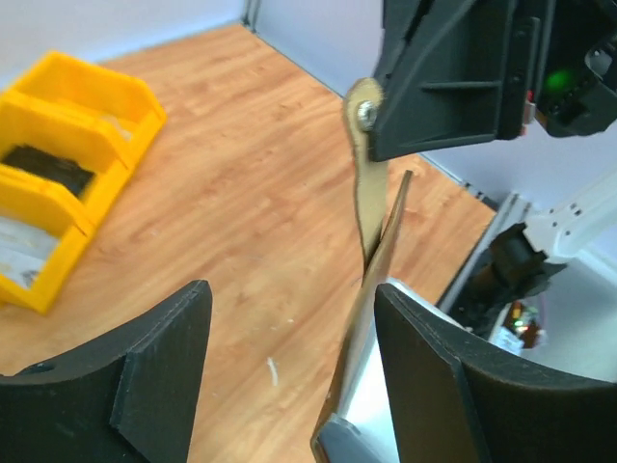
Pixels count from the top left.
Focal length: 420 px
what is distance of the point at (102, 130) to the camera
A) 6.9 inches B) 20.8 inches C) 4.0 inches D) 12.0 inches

B

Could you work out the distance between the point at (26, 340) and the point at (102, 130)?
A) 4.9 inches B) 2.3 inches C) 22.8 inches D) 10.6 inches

D

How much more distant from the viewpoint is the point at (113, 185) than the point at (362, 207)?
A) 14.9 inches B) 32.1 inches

A

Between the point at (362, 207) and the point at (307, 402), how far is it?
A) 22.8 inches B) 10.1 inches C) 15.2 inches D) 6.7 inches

C

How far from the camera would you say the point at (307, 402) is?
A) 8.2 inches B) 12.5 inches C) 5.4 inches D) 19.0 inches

D

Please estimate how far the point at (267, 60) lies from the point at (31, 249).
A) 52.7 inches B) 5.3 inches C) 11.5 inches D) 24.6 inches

D

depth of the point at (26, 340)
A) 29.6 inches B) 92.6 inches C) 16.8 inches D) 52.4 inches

C

